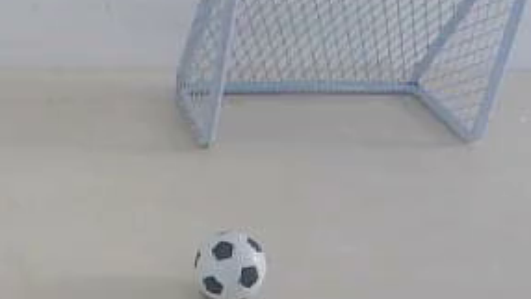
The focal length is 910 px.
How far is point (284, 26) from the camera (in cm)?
66.7
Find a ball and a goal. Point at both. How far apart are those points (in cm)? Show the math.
Ball: pixel (231, 268), depth ≈ 43.2 cm
Goal: pixel (357, 36), depth ≈ 68.3 cm
Difference across the image ≈ 20.5 cm
Depth difference = 68.3 - 43.2 = 25.1 cm
Distance = √(difference across the image² + depth difference²) = √(20.5² + 25.1²) = 32.4 cm
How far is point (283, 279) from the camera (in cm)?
47.7
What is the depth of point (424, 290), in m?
0.481
